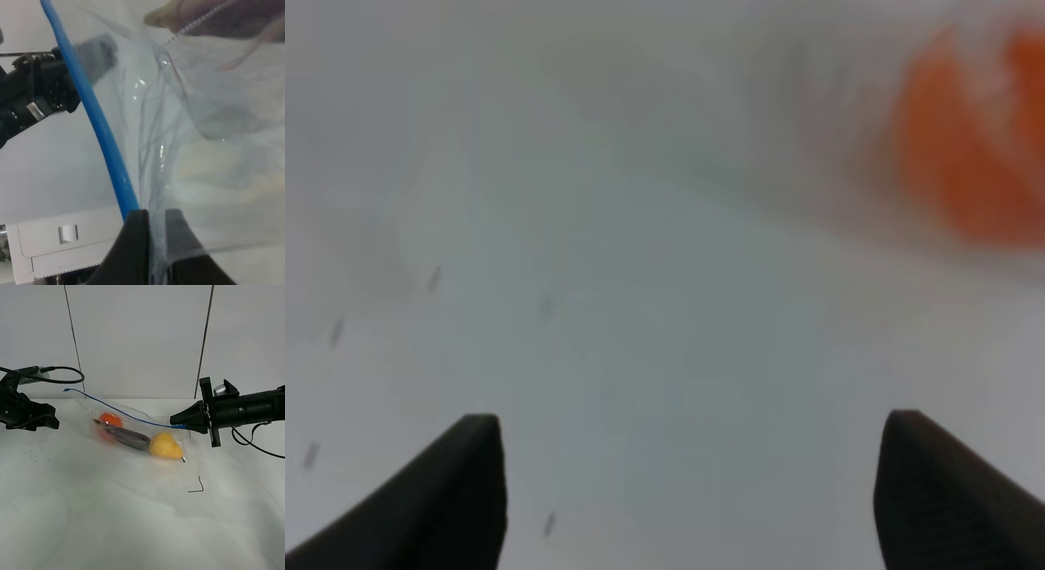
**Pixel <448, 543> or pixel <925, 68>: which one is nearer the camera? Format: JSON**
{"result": "pixel <448, 543>"}

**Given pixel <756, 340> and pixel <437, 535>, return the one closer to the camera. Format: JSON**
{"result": "pixel <437, 535>"}

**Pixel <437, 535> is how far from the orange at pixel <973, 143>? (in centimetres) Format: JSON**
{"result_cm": 14.9}

